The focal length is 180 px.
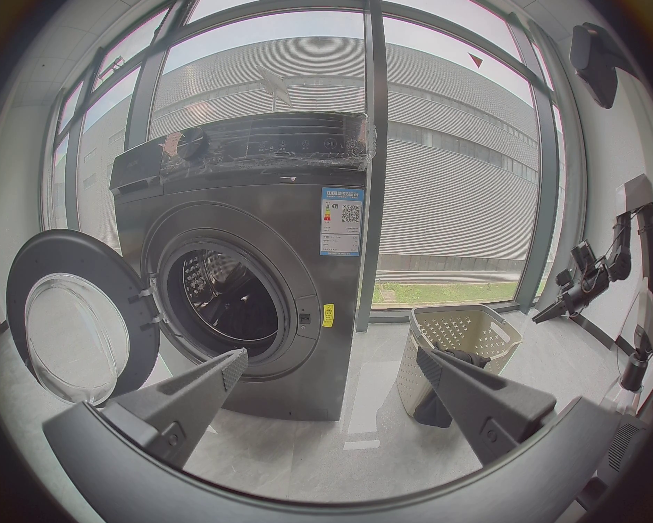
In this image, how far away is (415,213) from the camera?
0.897 metres

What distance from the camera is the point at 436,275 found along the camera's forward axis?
1.025m

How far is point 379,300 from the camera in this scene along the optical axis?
1.074 meters

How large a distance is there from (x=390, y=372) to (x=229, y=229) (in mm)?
826

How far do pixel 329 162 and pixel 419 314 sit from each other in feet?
1.929

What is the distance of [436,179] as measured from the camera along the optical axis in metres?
0.829

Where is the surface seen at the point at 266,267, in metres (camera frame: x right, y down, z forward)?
(-0.109, 0.011, 0.318)

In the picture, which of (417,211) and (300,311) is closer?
(300,311)

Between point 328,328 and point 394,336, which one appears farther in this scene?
point 394,336

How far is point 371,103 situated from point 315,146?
2.309 ft

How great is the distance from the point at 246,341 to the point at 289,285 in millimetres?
273

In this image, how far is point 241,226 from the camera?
28.9cm

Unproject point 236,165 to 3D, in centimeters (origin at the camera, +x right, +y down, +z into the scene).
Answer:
(-14.1, -14.9, 24.3)

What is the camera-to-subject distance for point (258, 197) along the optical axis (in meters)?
0.268

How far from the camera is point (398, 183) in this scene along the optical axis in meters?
0.846

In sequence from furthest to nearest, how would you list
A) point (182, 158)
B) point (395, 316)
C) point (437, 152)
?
1. point (395, 316)
2. point (437, 152)
3. point (182, 158)

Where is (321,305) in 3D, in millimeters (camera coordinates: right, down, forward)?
(-9, 82, 332)

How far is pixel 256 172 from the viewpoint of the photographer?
9.91 inches

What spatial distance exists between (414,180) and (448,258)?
20.72 inches

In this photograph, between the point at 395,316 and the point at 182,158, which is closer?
the point at 182,158

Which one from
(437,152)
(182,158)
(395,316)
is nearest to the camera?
(182,158)

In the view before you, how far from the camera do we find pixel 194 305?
1.442 ft

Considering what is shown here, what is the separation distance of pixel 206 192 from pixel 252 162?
0.102 meters
